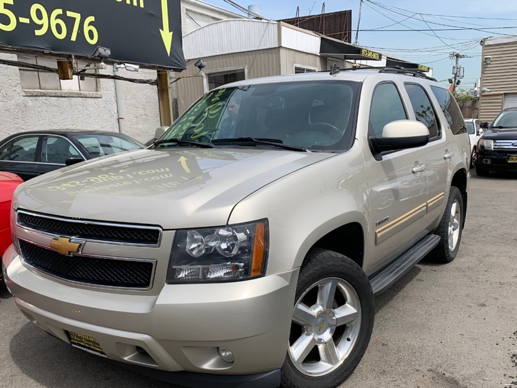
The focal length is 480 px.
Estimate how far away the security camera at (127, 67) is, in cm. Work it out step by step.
Endpoints: (115, 64), (139, 69)
Physical size ≈ 38.0 cm
Apparent size = √((139 - 115)² + (69 - 64)²) = 25 px
Distance from the camera = focal length · physical size / apparent size = 480 · 38.0 / 25 = 729.6 cm
